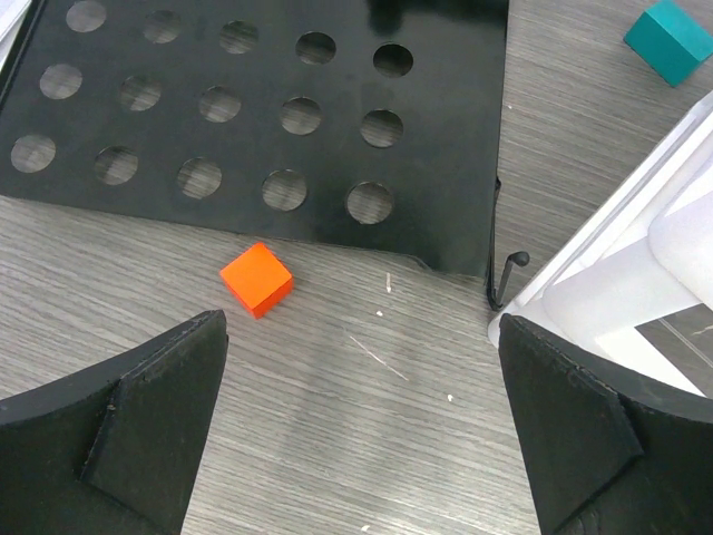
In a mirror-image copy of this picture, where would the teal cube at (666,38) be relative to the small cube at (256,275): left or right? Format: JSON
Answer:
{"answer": "left"}
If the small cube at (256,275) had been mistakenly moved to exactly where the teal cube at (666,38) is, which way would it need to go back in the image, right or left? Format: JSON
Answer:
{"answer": "left"}
